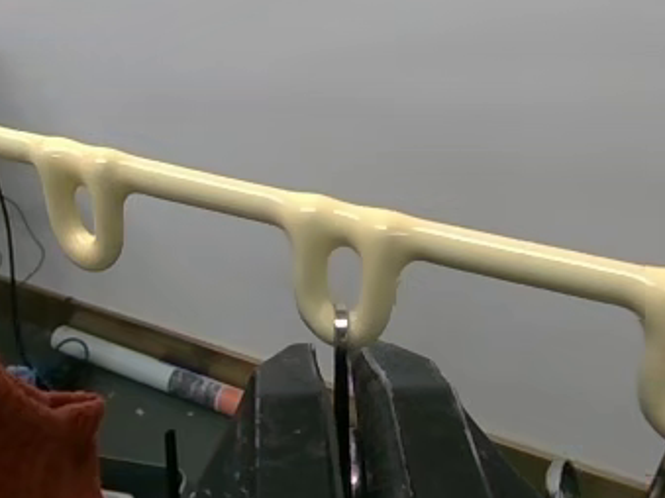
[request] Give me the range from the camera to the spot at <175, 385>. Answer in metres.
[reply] 1.223m
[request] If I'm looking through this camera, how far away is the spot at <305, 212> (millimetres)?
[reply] 108mm
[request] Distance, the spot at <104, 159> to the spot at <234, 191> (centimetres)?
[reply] 2.4cm
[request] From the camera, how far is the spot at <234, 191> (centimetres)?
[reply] 11.5cm
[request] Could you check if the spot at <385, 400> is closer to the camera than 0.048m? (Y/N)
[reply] N
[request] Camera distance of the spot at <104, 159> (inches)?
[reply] 4.8in
